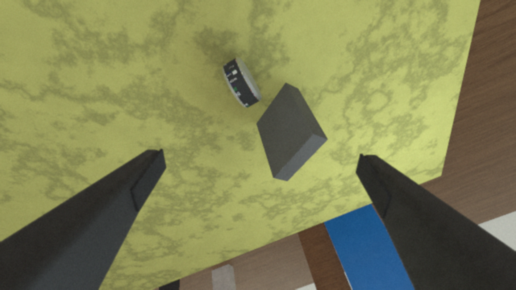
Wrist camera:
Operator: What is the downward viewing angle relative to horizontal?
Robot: 44 degrees
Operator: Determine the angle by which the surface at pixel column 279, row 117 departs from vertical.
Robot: 0 degrees
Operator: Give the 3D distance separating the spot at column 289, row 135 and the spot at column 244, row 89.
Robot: 4.6 inches
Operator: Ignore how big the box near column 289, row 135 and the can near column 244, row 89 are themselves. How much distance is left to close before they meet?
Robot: 2.2 inches
